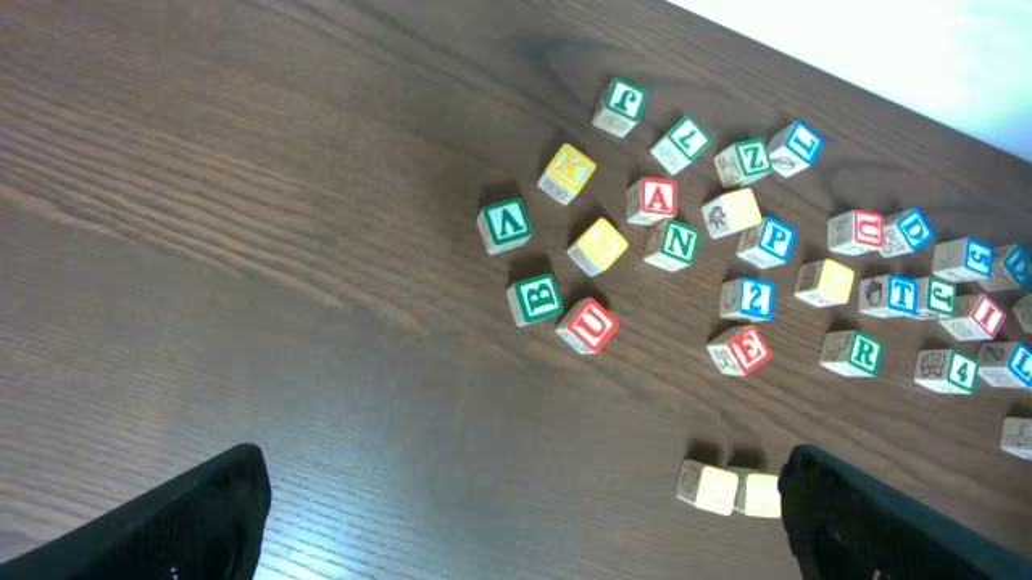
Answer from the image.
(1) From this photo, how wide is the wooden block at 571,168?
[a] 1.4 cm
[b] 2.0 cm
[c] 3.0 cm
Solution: c
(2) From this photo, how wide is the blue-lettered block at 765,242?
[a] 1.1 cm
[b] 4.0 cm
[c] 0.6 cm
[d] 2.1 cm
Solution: b
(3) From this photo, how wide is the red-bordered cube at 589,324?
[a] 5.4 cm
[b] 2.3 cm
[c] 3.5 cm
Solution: c
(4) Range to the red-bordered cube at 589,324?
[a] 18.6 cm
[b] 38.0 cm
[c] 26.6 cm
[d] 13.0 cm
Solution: b
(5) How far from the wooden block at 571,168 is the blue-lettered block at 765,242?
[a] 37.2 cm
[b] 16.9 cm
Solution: b
